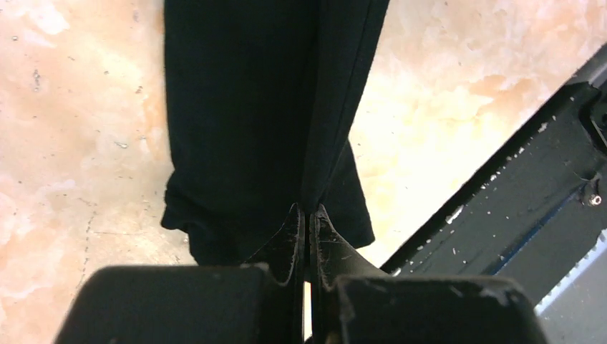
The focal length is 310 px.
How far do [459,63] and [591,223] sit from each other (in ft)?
0.586

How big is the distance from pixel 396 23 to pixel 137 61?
0.158m

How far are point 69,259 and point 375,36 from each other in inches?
8.65

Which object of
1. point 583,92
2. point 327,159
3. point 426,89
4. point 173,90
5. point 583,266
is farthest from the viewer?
point 583,266

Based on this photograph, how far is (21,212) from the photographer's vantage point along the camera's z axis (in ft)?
0.562

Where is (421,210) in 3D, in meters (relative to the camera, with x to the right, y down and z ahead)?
(0.082, 0.028, 0.224)

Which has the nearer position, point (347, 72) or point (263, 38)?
point (347, 72)

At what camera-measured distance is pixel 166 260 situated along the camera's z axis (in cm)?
19.2

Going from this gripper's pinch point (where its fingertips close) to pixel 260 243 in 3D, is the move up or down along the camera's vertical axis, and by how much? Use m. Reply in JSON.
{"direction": "down", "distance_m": 0.026}

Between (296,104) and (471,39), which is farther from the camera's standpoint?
(471,39)

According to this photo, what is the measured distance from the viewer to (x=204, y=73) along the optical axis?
17.6 centimetres

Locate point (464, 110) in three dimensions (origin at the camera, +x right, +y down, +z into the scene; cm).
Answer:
(11.0, -4.4, 21.7)

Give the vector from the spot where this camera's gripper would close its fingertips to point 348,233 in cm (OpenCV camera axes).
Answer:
(2.7, 2.2, 6.1)

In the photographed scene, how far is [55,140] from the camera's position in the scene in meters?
0.169

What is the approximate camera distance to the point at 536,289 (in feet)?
0.822

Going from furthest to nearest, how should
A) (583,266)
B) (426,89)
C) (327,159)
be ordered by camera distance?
1. (583,266)
2. (426,89)
3. (327,159)

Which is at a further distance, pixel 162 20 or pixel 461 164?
pixel 461 164

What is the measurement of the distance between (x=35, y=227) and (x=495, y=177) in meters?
0.303

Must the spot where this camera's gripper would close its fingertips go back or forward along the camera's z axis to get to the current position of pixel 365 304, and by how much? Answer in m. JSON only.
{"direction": "back", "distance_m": 0.118}

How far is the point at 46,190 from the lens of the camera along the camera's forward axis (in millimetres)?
172

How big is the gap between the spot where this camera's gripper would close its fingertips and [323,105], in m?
0.053

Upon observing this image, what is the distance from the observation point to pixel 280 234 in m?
0.103

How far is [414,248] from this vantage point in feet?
0.748

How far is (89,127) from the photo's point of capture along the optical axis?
171 mm

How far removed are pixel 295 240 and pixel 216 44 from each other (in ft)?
0.429

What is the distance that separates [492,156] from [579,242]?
0.369ft

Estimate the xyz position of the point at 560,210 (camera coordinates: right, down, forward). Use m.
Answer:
(0.200, 0.030, 0.242)
